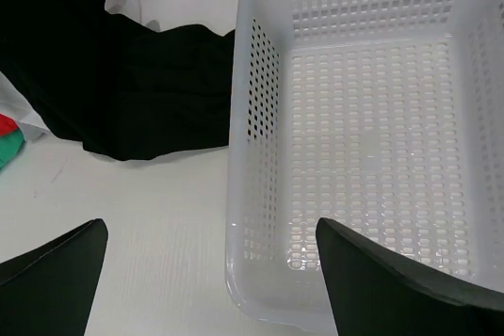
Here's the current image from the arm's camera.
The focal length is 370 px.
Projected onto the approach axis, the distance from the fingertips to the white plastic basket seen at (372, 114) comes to 24 cm.
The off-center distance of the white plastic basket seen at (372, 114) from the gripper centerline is 18 cm to the right.
